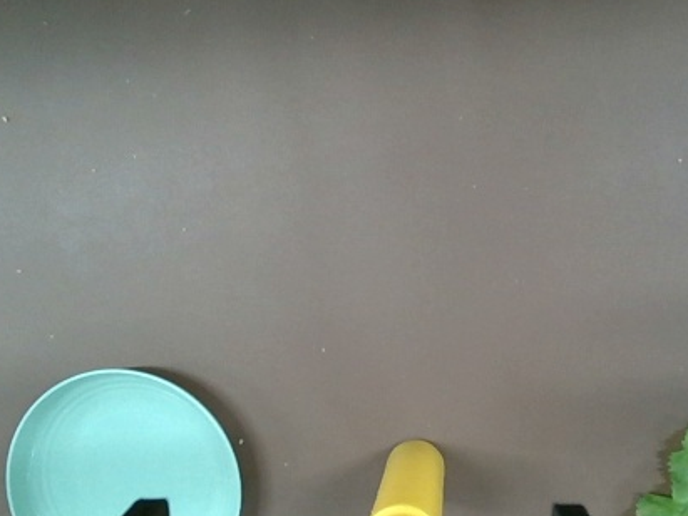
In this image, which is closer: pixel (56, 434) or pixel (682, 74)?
Pixel (682, 74)

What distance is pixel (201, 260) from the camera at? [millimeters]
Roughly 545 millimeters

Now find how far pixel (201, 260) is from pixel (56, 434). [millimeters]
Roughly 193 millimeters

